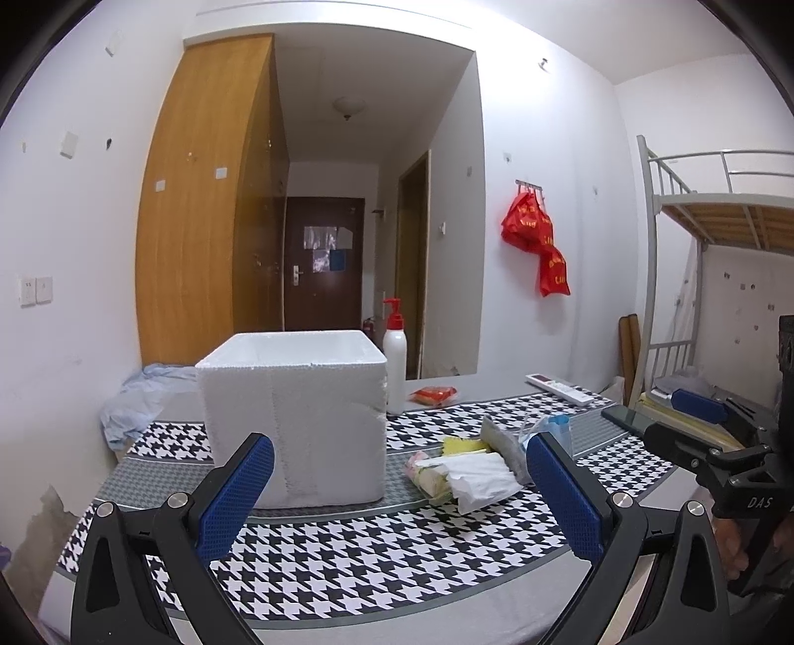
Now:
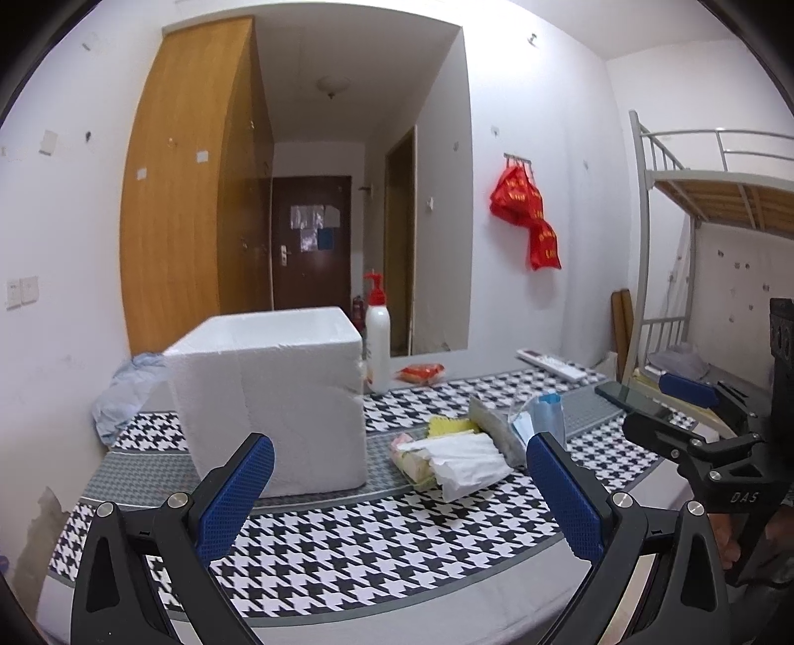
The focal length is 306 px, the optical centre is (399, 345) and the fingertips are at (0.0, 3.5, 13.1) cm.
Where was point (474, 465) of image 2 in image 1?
[488, 481]
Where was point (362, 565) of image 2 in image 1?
[380, 573]
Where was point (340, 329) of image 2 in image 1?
[365, 350]
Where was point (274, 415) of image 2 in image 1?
[302, 429]
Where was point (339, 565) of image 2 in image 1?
[358, 572]
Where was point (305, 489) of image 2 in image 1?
[324, 501]
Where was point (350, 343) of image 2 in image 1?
[377, 364]
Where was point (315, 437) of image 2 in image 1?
[339, 452]
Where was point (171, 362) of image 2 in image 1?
[202, 375]
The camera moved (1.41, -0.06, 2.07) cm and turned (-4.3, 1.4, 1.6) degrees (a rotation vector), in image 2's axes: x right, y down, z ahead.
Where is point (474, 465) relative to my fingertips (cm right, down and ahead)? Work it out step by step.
Match in image 1: (488, 481)
Lens distortion: too large to triangulate
Depth by eye ≈ 26.3 cm
Right of the camera ≈ 7.0 cm
Down from the camera ≈ 11.2 cm
Offset = (right, down, depth) - fingertips = (7.0, 11.2, 26.3) - (0.0, 3.5, 13.1) = (7.0, 7.7, 13.2) cm
Between the fingers? no
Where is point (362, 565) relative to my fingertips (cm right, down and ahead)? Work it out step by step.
Match in image 1: (380, 573)
Lens distortion: too large to triangulate
Depth by eye ≈ 19.9 cm
Right of the camera ≈ -3.0 cm
Down from the camera ≈ 17.8 cm
Offset = (right, down, depth) - fingertips = (-3.0, 17.8, 19.9) - (0.0, 3.5, 13.1) = (-3.0, 14.3, 6.8) cm
Between the fingers? no
